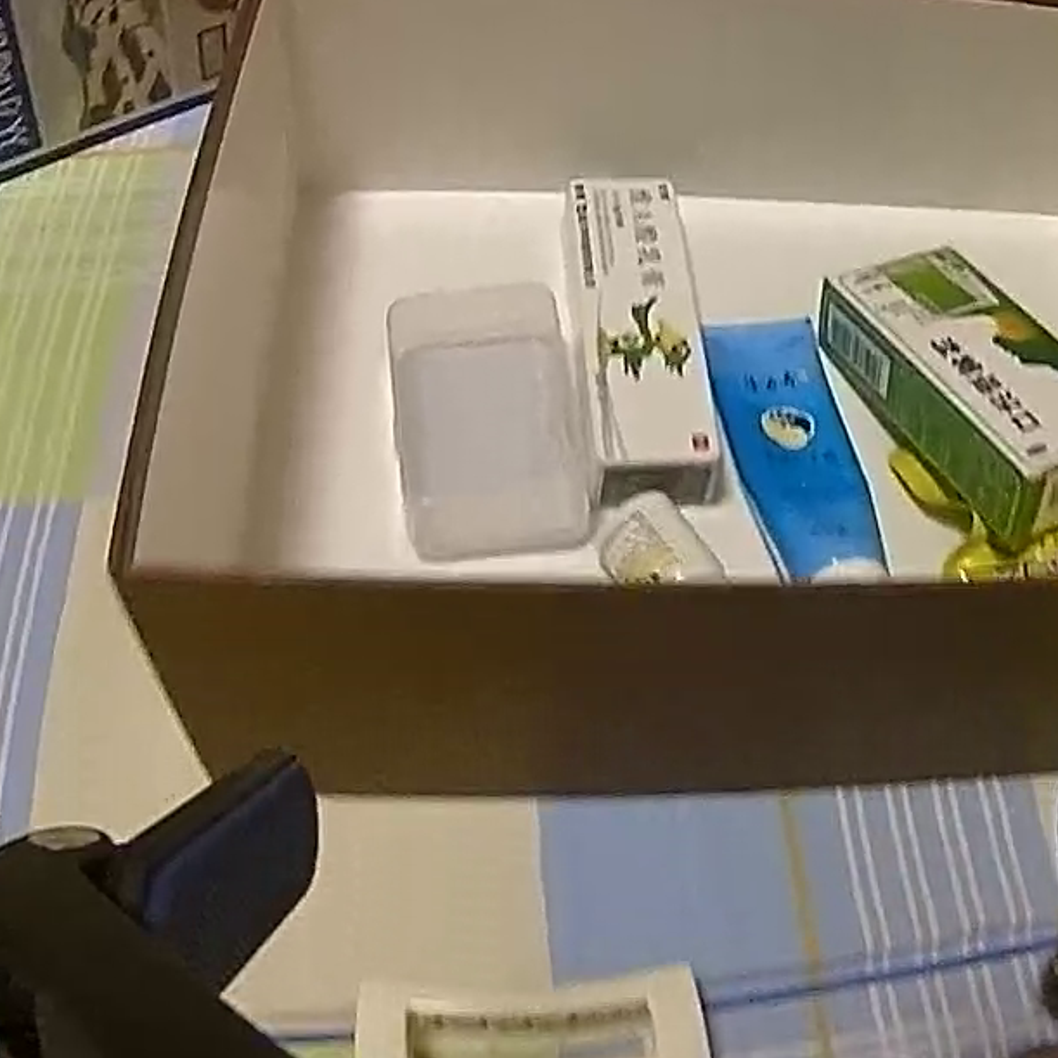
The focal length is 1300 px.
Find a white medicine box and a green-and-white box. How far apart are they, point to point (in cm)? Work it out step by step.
White medicine box: at (636, 317), depth ≈ 42.2 cm
Green-and-white box: at (982, 387), depth ≈ 39.8 cm
Gap in the image plane ≈ 11.2 cm
Depth gap = 42.2 - 39.8 = 2.4 cm
Straight-line distance = sqrt(gap in the image plane^2 + depth gap^2) = sqrt(11.2^2 + 2.4^2) = 11.5 cm
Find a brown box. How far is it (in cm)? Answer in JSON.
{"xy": [793, 690], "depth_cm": 30.0}
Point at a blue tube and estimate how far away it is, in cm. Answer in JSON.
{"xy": [788, 449], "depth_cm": 42.0}
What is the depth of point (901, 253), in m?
0.493
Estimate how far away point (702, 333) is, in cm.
42.1
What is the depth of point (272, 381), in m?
0.414
